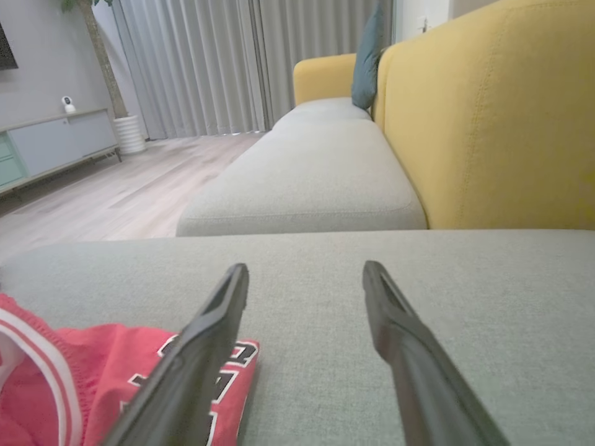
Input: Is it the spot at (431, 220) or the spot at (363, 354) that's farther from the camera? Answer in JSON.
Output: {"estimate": "spot at (431, 220)"}
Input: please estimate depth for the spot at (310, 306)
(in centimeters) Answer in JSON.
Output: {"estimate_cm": 29.7}
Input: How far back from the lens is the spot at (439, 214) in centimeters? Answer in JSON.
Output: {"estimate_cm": 60.2}
